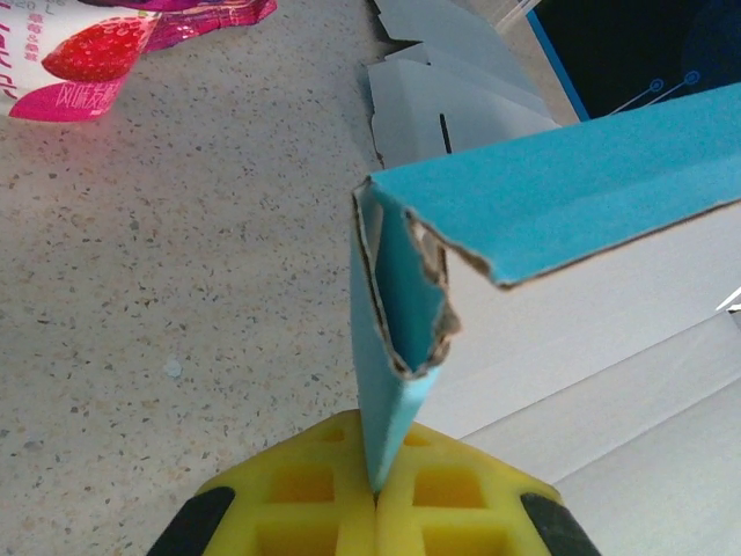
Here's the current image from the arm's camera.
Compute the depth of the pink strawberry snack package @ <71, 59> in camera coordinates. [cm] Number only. 17
